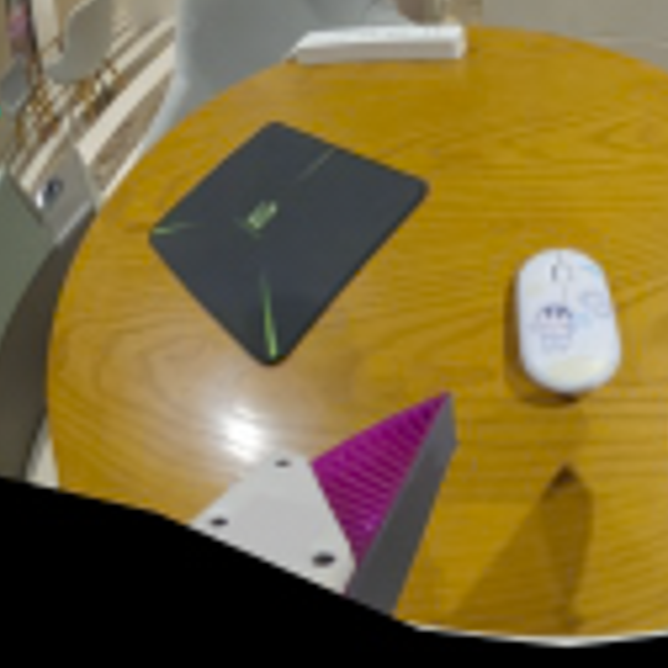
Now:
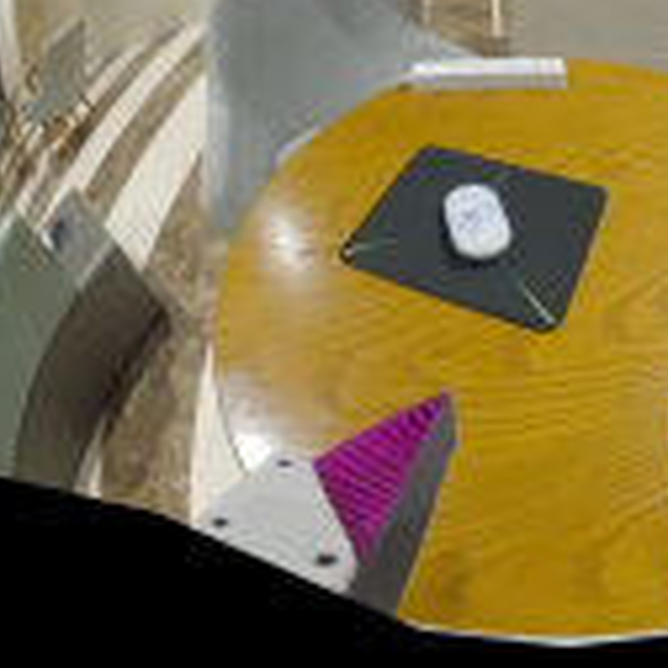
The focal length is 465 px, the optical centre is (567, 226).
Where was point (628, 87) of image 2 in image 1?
[542, 60]
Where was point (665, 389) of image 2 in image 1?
hidden
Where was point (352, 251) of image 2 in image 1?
[159, 232]
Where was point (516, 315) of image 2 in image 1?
[247, 335]
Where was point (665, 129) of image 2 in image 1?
[564, 111]
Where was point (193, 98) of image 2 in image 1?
hidden
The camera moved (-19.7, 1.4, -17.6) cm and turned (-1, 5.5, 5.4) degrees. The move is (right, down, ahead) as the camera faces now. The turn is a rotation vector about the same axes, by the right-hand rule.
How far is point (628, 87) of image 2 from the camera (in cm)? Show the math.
In image 1: (542, 60)
Lens distortion: too large to triangulate
Depth by eye ≈ 70.7 cm
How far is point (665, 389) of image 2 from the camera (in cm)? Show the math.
In image 1: hidden, so can't triangulate
Depth by eye ≈ 37.9 cm
